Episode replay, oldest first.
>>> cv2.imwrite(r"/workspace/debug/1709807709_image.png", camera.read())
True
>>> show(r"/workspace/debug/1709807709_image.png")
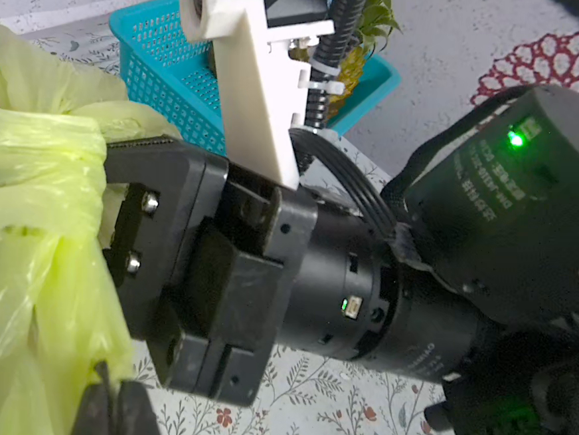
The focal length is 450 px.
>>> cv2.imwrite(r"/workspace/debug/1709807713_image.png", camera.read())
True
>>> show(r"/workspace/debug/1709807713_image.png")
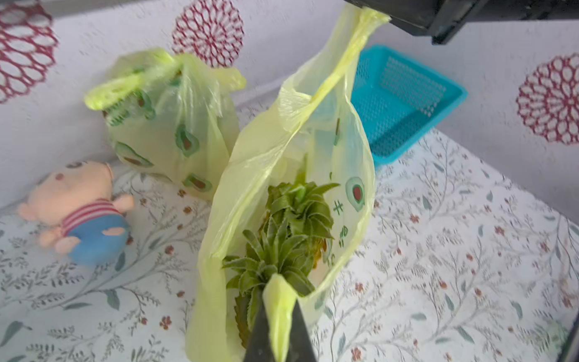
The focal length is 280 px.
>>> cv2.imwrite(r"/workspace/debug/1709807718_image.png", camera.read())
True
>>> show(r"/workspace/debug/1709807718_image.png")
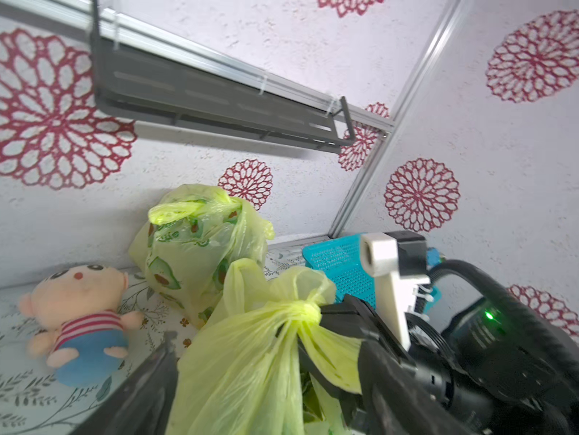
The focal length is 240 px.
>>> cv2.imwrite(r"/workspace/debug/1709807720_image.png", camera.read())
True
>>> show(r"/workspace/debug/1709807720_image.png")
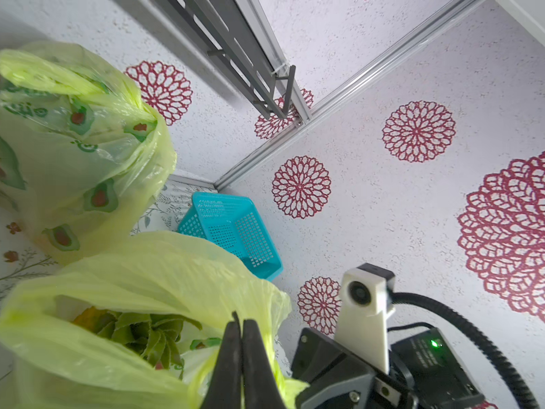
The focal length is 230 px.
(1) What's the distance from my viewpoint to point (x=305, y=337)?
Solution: 25 cm
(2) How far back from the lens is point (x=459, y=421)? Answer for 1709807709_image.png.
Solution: 20 cm
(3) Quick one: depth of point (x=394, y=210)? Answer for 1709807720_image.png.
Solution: 71 cm
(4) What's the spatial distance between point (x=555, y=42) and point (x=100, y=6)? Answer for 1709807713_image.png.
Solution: 81 cm
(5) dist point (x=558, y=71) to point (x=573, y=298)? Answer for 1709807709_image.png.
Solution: 57 cm
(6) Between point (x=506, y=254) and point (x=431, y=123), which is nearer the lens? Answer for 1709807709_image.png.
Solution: point (x=506, y=254)
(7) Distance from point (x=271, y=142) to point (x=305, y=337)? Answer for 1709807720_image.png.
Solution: 68 cm
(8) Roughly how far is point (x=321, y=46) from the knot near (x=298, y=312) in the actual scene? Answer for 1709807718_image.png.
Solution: 49 cm
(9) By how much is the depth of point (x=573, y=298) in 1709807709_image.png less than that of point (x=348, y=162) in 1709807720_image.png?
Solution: 59 cm
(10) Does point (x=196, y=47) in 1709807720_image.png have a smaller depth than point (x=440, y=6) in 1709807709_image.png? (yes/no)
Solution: yes
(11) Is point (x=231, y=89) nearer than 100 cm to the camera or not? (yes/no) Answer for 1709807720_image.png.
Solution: yes
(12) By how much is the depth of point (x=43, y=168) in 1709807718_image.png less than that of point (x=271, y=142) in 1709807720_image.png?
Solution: 50 cm
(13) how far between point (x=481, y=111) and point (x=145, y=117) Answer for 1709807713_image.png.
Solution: 74 cm
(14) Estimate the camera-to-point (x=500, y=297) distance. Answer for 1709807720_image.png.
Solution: 62 cm
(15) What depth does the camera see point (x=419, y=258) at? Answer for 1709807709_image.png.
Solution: 19 cm
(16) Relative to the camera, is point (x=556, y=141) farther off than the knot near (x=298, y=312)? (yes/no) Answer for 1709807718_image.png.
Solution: yes
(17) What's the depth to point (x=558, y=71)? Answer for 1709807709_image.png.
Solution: 66 cm
